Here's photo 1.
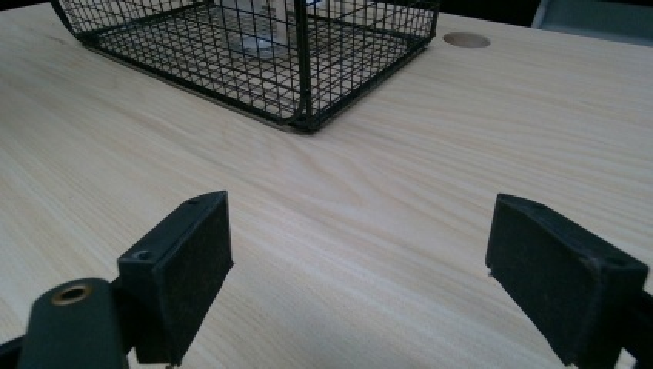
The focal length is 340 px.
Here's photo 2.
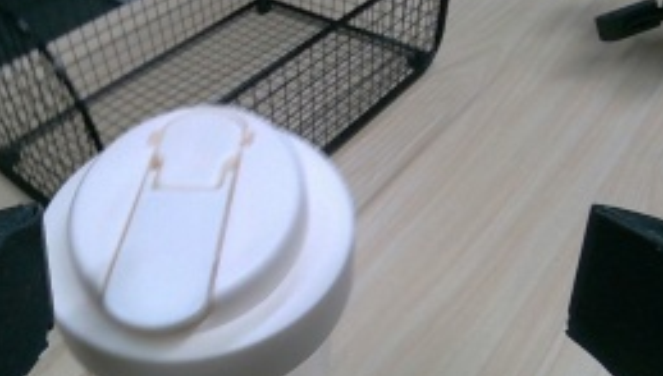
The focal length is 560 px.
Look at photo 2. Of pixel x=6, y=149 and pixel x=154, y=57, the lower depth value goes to pixel x=6, y=149.
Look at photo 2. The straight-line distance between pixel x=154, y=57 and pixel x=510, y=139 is 12.5 inches.
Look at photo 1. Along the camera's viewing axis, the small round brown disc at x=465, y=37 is 14.5 inches out.
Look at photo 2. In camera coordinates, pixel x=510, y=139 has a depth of 16.9 inches.
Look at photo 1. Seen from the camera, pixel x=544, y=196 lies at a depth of 7.1 inches.
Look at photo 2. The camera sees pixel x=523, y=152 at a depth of 16.5 inches.
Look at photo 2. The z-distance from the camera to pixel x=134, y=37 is 21.3 inches.
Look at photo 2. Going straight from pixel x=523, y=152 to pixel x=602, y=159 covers 2.0 inches.
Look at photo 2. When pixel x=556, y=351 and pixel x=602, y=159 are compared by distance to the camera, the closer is pixel x=556, y=351.
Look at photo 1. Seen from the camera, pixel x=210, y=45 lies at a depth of 13.9 inches.
